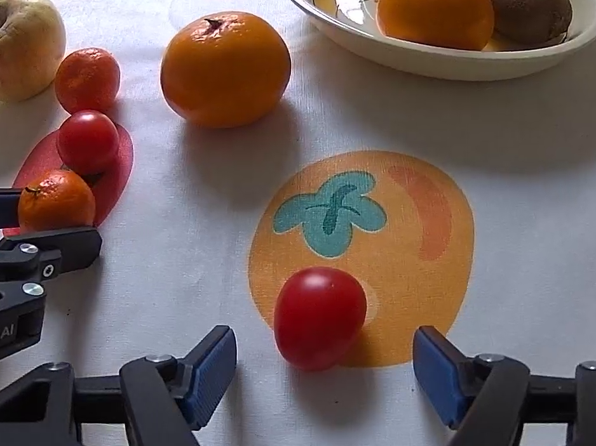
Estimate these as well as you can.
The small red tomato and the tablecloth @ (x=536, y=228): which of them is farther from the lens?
the tablecloth

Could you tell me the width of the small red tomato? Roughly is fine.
about 1 inch

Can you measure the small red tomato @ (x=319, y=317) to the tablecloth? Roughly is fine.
about 4 inches

